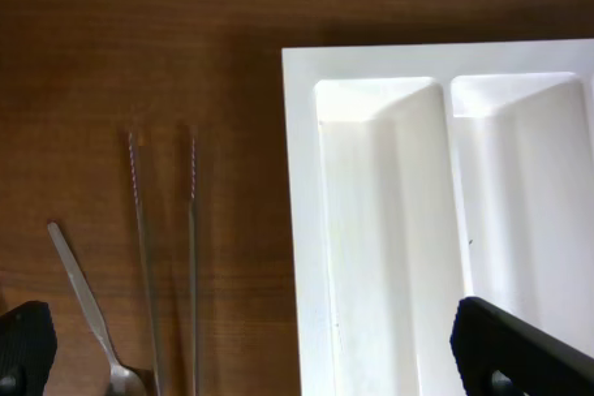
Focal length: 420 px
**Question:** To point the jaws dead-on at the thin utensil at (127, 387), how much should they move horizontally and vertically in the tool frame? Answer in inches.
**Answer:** 3.1in left and 6.3in down

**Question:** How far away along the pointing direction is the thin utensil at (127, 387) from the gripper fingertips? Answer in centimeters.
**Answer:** Around 10.3cm

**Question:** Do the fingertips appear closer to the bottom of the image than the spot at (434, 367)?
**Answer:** No

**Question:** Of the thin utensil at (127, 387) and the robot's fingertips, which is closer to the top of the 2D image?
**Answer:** The robot's fingertips

